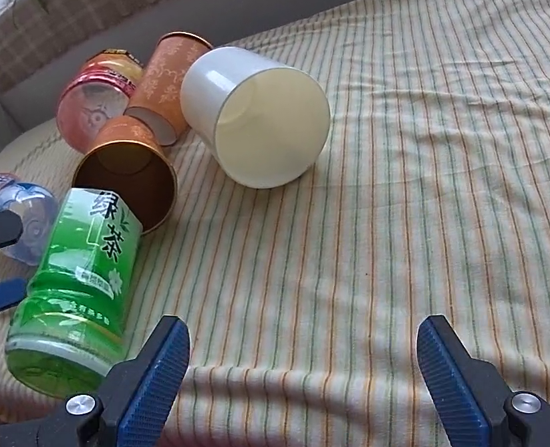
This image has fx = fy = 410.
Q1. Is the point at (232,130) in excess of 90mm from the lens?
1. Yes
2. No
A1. 1. Yes

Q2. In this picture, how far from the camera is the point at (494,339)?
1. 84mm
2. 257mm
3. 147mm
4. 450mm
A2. 3. 147mm

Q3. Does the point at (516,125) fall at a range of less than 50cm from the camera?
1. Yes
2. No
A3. 1. Yes

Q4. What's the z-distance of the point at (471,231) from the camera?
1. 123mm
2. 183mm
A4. 2. 183mm

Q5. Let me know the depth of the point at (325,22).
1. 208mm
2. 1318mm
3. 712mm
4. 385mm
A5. 4. 385mm

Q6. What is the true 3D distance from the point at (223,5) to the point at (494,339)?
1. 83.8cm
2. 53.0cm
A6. 2. 53.0cm

